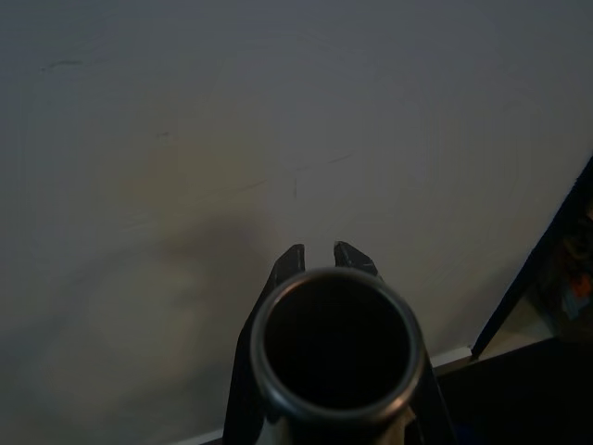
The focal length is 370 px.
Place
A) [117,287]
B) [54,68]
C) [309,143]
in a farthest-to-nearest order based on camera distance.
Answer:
[117,287], [309,143], [54,68]

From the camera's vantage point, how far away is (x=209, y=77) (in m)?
0.183

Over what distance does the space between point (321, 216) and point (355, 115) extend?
8.9cm

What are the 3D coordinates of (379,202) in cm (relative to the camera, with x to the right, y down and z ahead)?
(6.6, -1.7, 29.3)

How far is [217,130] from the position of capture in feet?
0.681

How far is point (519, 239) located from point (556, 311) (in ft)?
1.666

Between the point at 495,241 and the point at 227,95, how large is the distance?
12.98 inches

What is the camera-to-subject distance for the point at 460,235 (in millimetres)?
365

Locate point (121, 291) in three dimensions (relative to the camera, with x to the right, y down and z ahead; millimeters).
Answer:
(-141, 55, 298)

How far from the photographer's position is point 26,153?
191mm

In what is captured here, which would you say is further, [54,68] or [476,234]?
[476,234]

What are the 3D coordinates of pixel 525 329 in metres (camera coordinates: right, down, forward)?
(0.493, 0.227, 0.787)

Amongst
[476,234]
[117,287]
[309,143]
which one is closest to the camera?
[309,143]

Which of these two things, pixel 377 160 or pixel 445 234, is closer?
pixel 377 160

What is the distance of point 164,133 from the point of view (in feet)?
0.660

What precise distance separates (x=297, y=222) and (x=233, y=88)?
0.123 m

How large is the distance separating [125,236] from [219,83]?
0.131 metres

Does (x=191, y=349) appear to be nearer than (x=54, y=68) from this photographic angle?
No

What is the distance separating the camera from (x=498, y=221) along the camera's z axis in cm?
36.2

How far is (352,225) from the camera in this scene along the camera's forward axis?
306 millimetres

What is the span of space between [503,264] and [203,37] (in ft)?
1.387

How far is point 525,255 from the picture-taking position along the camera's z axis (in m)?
0.437

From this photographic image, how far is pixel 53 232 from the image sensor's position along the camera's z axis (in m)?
0.235
